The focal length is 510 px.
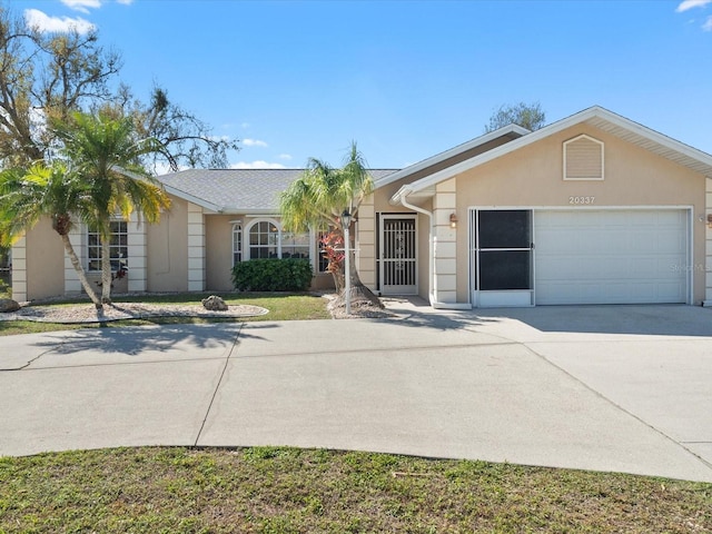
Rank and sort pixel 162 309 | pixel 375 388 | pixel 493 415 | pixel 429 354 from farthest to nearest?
pixel 162 309
pixel 429 354
pixel 375 388
pixel 493 415

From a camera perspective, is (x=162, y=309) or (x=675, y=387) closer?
(x=675, y=387)

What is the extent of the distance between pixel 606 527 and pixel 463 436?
1.51 meters

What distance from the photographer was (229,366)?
689cm

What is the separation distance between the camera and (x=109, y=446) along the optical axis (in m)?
4.23

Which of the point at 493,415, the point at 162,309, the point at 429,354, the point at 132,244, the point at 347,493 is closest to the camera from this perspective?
the point at 347,493

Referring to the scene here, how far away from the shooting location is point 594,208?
12.4 metres

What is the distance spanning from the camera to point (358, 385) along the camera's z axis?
19.7 feet

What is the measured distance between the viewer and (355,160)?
11828mm

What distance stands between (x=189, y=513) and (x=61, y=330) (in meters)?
8.00

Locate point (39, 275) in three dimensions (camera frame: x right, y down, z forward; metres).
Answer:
(-9.90, 0.26, 15.97)

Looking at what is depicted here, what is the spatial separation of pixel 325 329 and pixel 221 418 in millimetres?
4688

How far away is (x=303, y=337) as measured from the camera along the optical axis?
28.9ft

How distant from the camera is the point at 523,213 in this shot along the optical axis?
40.6ft

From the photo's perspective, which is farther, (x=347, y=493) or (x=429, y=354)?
(x=429, y=354)

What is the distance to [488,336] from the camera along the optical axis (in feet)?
28.8

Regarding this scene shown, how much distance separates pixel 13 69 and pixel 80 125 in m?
18.2

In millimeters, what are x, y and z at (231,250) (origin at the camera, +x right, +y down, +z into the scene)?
(-4133, -537, 17016)

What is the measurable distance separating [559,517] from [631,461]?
118 cm

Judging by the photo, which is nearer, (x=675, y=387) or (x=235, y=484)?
(x=235, y=484)

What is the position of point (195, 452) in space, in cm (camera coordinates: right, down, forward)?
(-130, 150, 413)

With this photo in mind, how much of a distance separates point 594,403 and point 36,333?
30.9 feet

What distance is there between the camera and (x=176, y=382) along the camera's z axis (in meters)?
6.16
